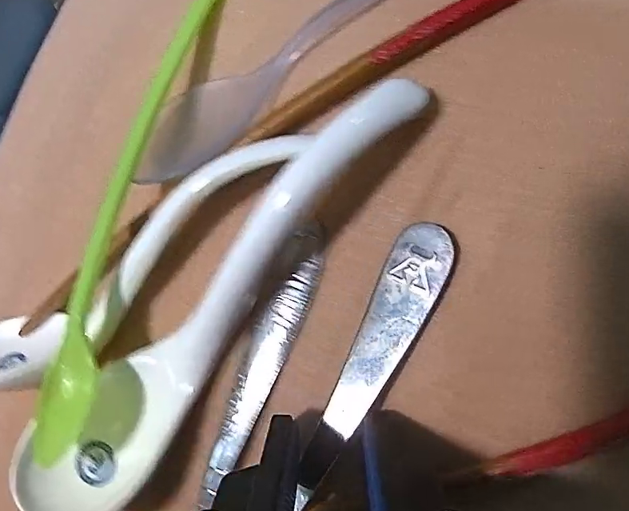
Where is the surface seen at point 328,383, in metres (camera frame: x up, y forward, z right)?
(-0.033, 0.126, 0.003)

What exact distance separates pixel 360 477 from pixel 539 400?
0.050m

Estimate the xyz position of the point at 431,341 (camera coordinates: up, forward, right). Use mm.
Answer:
(-21, 118, 29)

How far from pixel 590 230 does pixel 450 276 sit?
3.7 cm

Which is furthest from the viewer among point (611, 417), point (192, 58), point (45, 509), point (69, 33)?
point (69, 33)

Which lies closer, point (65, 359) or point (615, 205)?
point (615, 205)

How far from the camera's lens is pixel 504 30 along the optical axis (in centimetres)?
12.2

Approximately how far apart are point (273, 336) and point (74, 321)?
0.061 meters

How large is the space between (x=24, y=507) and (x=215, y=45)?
166 mm

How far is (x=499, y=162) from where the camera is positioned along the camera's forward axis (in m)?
0.118

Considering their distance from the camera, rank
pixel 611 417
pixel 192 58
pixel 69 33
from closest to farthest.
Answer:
pixel 611 417, pixel 192 58, pixel 69 33

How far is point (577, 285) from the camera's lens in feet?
0.349

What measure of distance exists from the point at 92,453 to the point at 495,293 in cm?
13.0

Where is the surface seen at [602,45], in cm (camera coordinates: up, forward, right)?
(6.0, 11.1, 7.8)

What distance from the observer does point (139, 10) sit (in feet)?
0.589

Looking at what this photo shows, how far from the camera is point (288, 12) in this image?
0.489ft

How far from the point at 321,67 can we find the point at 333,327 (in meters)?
0.076

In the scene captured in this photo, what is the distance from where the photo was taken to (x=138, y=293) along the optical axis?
0.498ft

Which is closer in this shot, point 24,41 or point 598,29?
point 598,29

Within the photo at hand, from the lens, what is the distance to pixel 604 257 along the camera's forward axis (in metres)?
0.105

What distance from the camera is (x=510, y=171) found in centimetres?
11.7

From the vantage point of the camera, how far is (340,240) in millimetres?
131

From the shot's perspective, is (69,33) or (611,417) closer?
(611,417)
